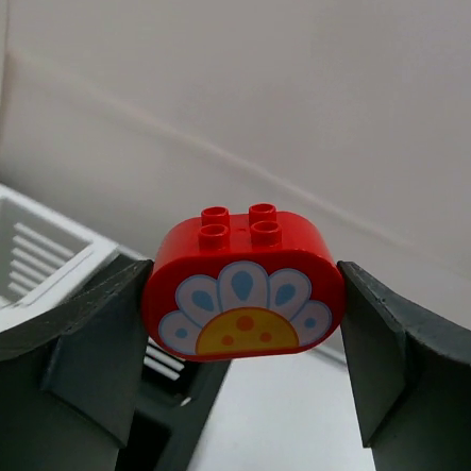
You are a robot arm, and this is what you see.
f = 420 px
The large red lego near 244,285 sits 3 cm from the gripper's fingertips.
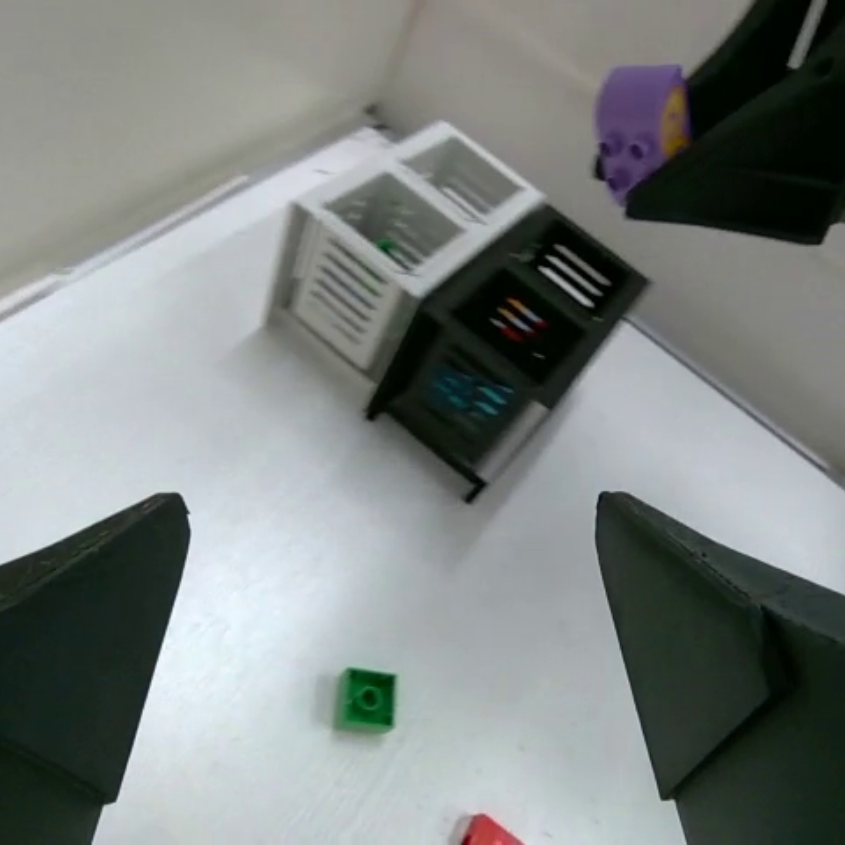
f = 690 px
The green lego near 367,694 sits 30 cm from the gripper's fingertips.
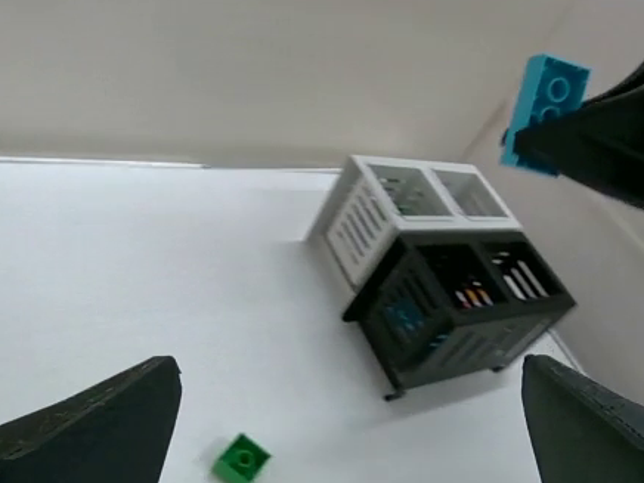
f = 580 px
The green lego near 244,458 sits 34 cm from the gripper's fingertips.
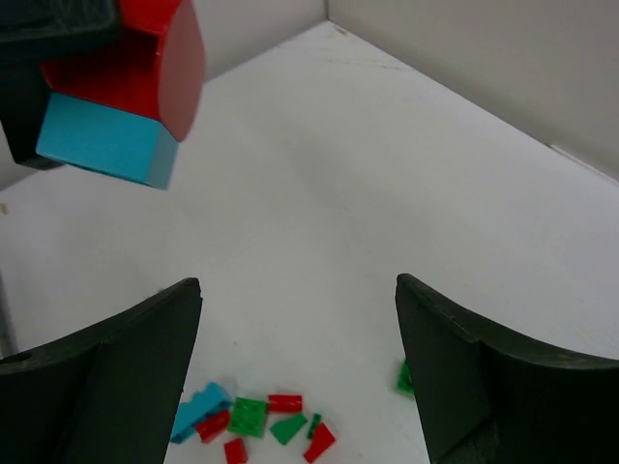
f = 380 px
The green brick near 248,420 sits 27 cm from the gripper's fingertips.
